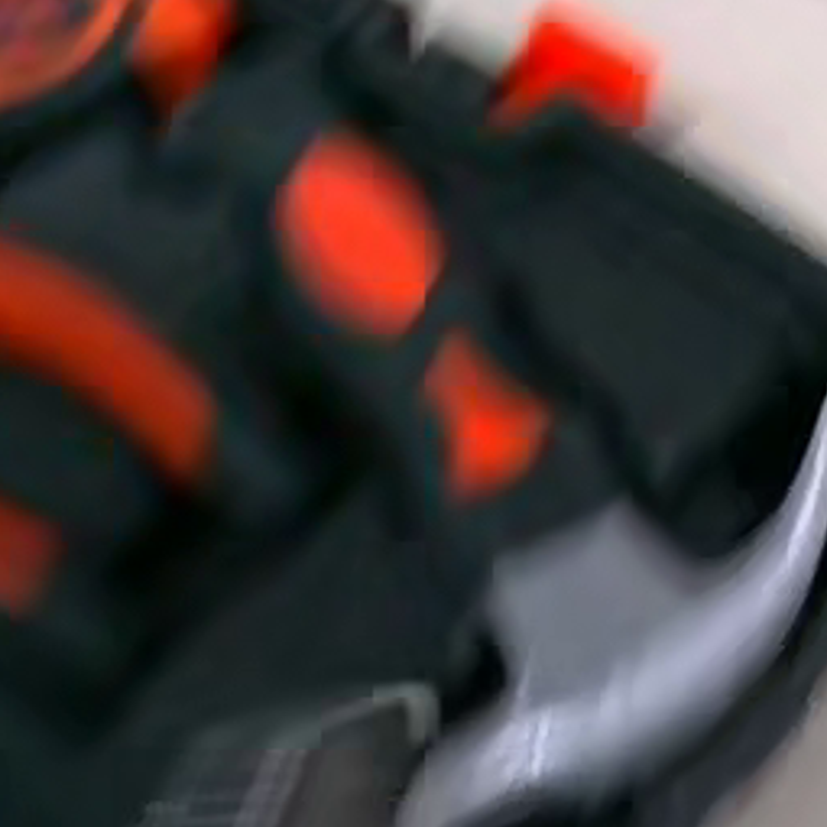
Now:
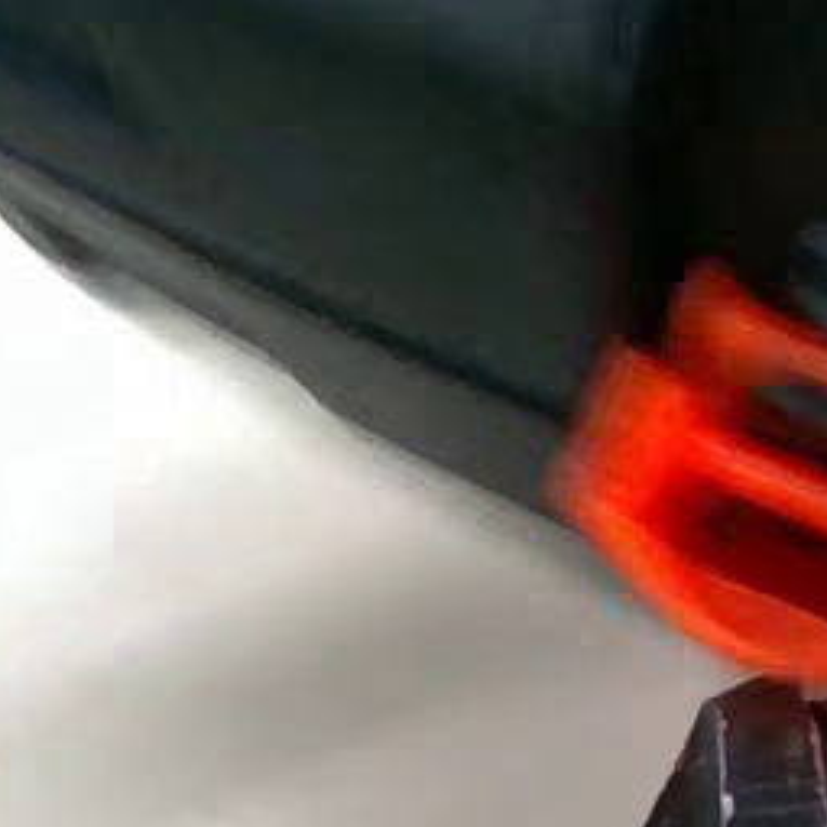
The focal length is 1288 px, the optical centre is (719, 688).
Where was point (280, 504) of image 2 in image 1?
out of view
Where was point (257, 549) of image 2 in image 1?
out of view
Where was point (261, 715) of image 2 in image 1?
out of view
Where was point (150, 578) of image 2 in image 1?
out of view
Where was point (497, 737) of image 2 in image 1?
out of view
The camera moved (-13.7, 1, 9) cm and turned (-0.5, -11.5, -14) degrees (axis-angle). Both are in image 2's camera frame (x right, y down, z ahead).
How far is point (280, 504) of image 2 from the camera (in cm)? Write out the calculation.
In image 1: out of view, so can't triangulate
Depth ~ 12.6 cm
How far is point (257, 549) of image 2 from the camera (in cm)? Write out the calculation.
In image 1: out of view, so can't triangulate
Depth ~ 12.4 cm
